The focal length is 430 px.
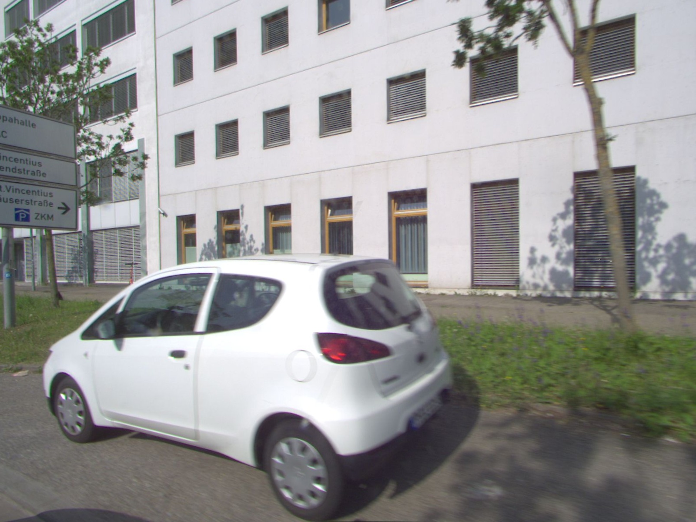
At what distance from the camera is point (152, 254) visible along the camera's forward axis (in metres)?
20.6

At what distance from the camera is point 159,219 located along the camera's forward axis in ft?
66.7

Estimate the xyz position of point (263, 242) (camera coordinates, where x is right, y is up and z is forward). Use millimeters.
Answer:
(-3253, 677, 16717)

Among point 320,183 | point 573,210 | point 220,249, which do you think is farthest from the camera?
point 220,249

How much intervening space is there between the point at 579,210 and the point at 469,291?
3545 mm

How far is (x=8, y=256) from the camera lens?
30.0m

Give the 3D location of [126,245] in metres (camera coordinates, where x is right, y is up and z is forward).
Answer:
(-13.66, 0.88, 27.11)

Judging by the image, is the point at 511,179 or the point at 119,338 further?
the point at 511,179

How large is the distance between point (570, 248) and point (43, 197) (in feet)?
42.0

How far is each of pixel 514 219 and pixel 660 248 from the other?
11.8ft

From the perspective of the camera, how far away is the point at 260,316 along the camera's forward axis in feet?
8.60

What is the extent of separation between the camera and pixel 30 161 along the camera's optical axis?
33.0ft

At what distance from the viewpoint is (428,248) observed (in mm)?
12804

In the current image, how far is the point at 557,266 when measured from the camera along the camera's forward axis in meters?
10.9

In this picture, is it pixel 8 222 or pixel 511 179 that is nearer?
pixel 8 222

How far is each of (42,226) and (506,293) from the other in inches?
457

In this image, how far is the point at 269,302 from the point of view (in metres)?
2.59

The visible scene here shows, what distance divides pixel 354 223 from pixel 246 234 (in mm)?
5144

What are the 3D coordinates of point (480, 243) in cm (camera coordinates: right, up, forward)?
(385, 49, 1223)

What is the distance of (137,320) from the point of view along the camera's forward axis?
3.54 m

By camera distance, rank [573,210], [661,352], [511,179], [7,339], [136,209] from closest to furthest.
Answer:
[661,352]
[7,339]
[573,210]
[511,179]
[136,209]

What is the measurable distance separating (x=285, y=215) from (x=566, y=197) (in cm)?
1023

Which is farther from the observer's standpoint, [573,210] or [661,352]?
[573,210]
